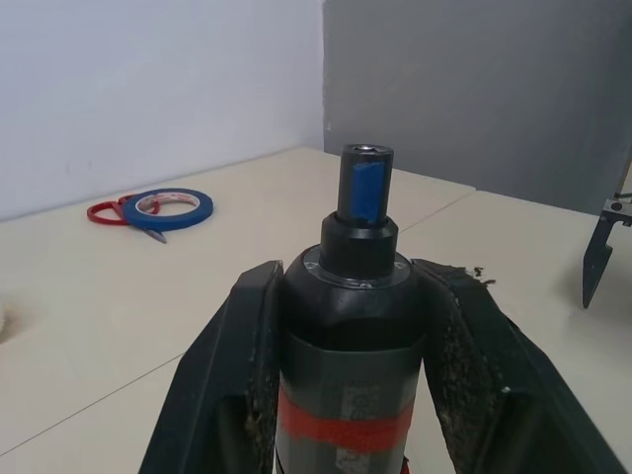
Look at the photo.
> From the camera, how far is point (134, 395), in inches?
~9.5 inches
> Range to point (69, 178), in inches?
~20.8 inches
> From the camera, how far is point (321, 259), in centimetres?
~8.4 centimetres
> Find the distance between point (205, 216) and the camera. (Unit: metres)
~0.483 metres
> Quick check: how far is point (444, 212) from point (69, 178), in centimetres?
~50.4 centimetres
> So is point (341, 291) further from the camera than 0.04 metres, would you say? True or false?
true
